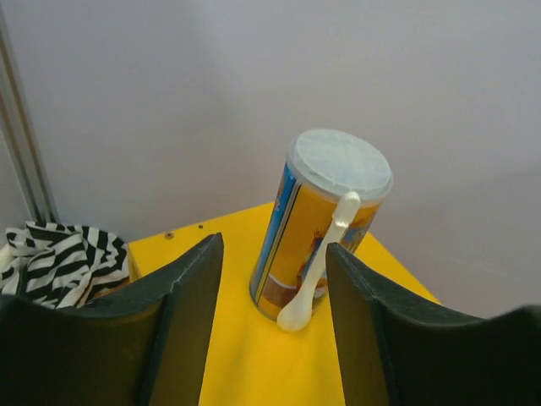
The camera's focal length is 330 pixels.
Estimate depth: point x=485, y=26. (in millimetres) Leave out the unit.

349

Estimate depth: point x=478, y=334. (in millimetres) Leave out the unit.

42

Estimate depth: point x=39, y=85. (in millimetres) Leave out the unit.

471

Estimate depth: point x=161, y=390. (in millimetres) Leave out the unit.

76

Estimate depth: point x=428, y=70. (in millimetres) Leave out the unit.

384

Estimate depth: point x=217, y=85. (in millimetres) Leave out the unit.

432

